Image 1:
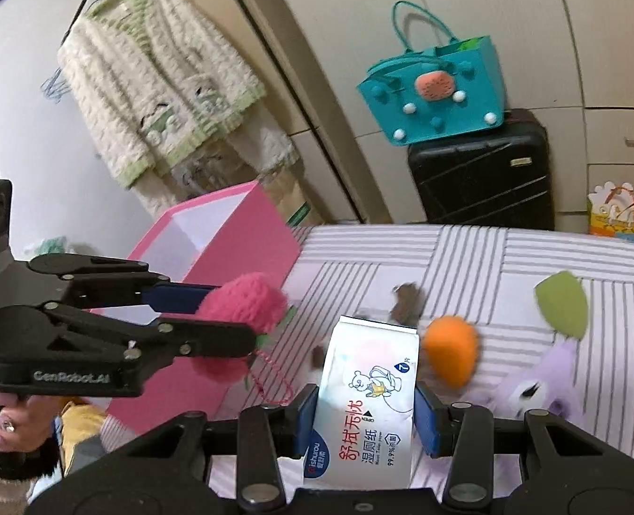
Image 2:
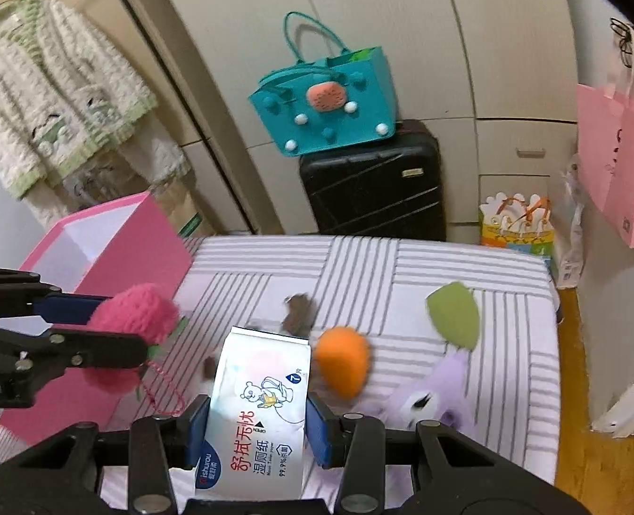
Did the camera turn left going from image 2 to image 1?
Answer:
Yes
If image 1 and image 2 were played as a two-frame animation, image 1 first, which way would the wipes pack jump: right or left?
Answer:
Left
